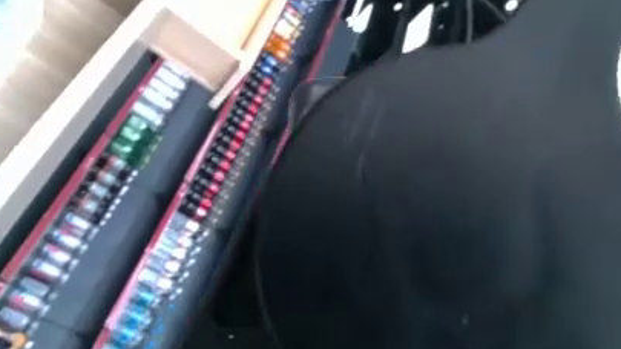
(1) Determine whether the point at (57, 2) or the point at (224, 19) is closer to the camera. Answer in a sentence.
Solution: Of the point at (57, 2) and the point at (224, 19), the lower depth value goes to the point at (57, 2).
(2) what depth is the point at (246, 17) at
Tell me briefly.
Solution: The point at (246, 17) is at a depth of 111.5 cm.
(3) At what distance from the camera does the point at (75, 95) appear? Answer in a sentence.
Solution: Measured from the camera, the point at (75, 95) is 65.9 cm away.
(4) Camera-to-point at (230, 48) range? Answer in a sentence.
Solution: The range from the camera to the point at (230, 48) is 97.4 cm.
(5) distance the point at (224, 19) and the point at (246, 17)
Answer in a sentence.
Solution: A string stretched from the point at (224, 19) to the point at (246, 17) would measure 5.9 cm.
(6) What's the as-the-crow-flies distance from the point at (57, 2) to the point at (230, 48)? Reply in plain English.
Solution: Straight-line distance, the point at (57, 2) to the point at (230, 48): 29.7 cm.
